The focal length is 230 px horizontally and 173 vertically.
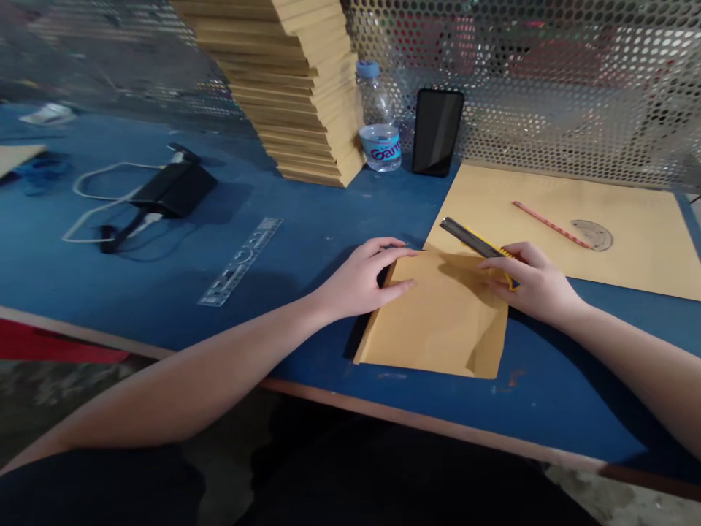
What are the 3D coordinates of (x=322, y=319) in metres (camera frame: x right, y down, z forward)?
(-0.029, 0.084, 0.282)

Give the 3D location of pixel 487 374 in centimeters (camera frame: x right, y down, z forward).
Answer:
(15.1, 17.1, 23.3)

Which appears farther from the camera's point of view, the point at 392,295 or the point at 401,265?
the point at 401,265

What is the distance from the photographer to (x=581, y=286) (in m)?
0.253

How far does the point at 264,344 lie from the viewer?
28.5 centimetres

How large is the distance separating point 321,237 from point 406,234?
145mm

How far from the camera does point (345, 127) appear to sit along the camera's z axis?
42.8cm

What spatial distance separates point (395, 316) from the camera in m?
0.304

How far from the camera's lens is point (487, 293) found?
0.946 ft

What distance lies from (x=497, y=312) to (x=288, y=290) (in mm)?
299

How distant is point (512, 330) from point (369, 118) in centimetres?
54.4

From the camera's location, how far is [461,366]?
9.68 inches

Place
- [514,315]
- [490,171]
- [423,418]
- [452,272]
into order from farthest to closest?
[490,171] > [452,272] > [514,315] > [423,418]

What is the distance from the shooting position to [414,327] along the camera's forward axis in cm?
28.8

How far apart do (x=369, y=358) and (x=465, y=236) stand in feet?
0.761

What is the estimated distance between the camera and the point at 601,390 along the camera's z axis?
187 mm

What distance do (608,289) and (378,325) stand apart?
331 millimetres

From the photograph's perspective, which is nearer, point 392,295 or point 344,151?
point 392,295

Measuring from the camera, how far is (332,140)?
0.420m

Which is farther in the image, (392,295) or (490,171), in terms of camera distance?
(490,171)

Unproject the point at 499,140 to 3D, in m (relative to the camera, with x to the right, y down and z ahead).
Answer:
(0.294, -0.335, 0.415)

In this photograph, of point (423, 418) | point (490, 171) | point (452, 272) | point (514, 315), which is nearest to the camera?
point (423, 418)

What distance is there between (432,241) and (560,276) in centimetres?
19.6
